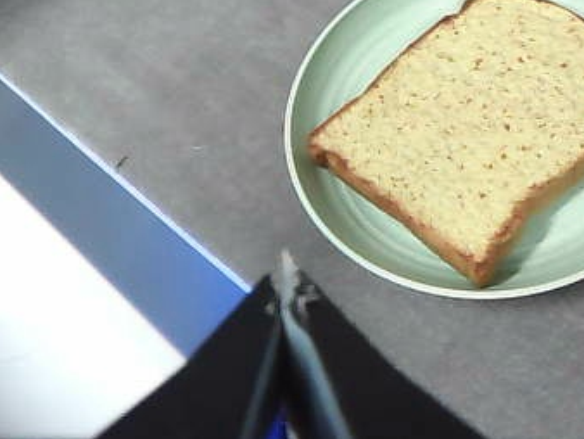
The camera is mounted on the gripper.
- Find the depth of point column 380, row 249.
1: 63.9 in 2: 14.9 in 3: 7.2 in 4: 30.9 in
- 2
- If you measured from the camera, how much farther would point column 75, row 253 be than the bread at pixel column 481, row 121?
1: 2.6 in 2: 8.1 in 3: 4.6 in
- 1
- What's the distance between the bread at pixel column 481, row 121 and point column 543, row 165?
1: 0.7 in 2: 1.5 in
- 2
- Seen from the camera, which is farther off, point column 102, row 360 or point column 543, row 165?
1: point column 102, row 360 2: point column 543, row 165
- 1
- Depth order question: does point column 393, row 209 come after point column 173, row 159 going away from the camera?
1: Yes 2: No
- 2
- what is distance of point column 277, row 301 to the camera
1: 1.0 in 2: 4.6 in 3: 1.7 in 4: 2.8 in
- 2
